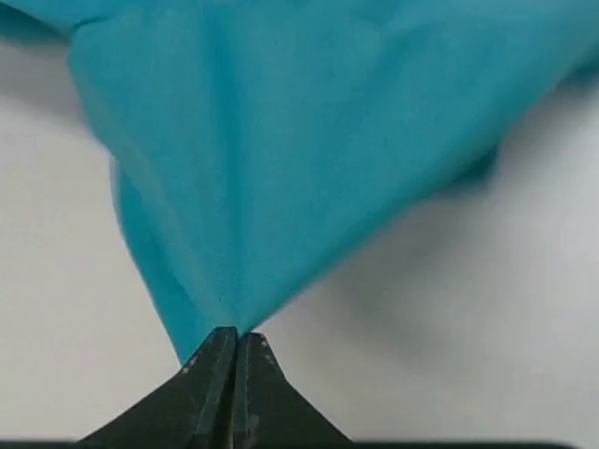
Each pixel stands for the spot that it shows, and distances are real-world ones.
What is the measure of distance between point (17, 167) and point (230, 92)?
0.604 feet

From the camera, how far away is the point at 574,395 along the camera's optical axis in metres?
0.273

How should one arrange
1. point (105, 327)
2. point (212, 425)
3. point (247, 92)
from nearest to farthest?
point (212, 425)
point (247, 92)
point (105, 327)

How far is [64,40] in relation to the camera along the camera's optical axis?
35.9 cm

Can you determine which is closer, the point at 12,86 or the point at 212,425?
the point at 212,425

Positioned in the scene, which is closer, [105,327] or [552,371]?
[552,371]

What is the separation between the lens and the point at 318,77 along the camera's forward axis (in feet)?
0.820

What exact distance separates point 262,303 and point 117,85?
0.580ft

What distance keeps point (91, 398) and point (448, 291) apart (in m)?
0.223

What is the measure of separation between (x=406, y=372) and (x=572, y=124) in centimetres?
13.9

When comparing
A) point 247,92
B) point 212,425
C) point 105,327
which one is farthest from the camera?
point 105,327

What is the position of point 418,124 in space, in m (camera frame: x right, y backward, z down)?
(0.044, -0.230, -0.037)

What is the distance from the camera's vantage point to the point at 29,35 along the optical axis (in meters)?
0.368

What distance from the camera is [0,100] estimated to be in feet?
1.233

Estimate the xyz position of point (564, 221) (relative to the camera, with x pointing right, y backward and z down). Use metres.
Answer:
(0.120, -0.278, -0.001)

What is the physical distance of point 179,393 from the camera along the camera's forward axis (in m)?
0.097

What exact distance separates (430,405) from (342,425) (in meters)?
0.047

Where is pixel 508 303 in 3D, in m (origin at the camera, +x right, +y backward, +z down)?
(0.099, -0.283, 0.037)

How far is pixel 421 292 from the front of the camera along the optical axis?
295mm

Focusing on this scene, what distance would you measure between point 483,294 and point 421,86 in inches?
4.19

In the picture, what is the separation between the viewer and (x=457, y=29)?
0.252 metres

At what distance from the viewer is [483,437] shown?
0.285m
